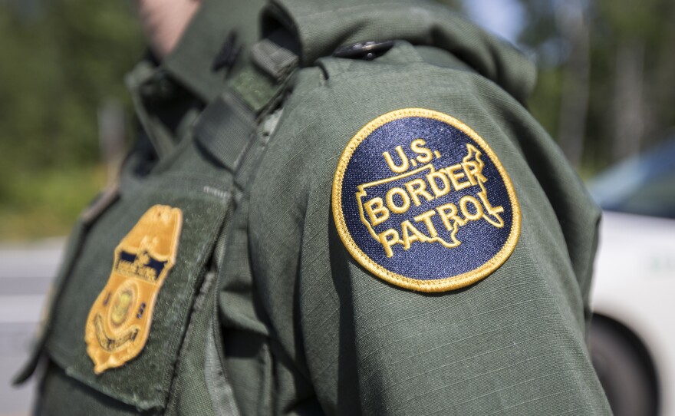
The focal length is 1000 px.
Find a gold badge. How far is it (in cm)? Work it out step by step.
Position in the image: (132, 289)
Endpoints: (98, 372), (167, 206)
Span in pixels = sqrt((167 - 98)^2 + (372 - 206)^2) = 180 px
Real span: about 9.4 cm
Depth = focal length * real span / span in pixels = 1000 * 9.4 / 180 = 52.2 cm
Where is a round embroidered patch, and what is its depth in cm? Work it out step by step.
Position in the image: (424, 202)
Endpoints: (350, 140), (501, 263)
Span in pixels = sqrt((501 - 350)^2 + (263 - 140)^2) = 195 px
Real span: about 8.7 cm
Depth = focal length * real span / span in pixels = 1000 * 8.7 / 195 = 44.6 cm
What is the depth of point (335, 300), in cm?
45.7
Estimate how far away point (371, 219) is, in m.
0.445
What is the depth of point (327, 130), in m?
0.467
